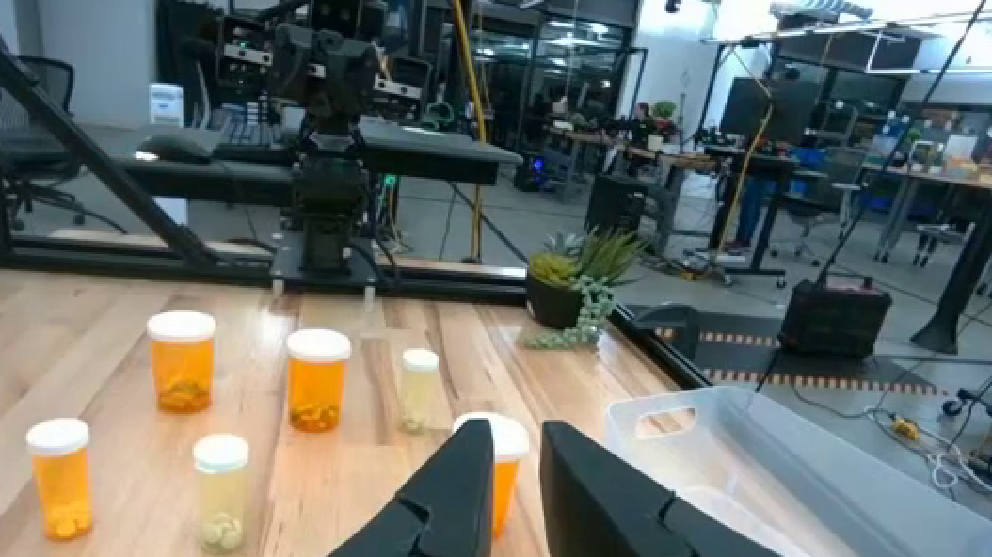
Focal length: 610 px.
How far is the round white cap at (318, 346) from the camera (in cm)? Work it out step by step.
Physical span ~ 4.5 cm
Endpoints: (287, 346), (351, 346)
Span in the image = 351 - 287 = 64 px
Distance = focal length * physical span / span in the image = 610 * 4.5 / 64 = 42.9 cm
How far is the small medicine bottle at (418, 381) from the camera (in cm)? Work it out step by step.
Physical span ~ 6.7 cm
Endpoints: (415, 432), (421, 349)
Span in the image = sqrt((421 - 415)**2 + (432 - 349)**2) = 83 px
Distance = focal length * physical span / span in the image = 610 * 6.7 / 83 = 49.2 cm
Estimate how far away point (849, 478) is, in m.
0.387
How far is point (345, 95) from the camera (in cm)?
53.7
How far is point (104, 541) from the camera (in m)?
0.326
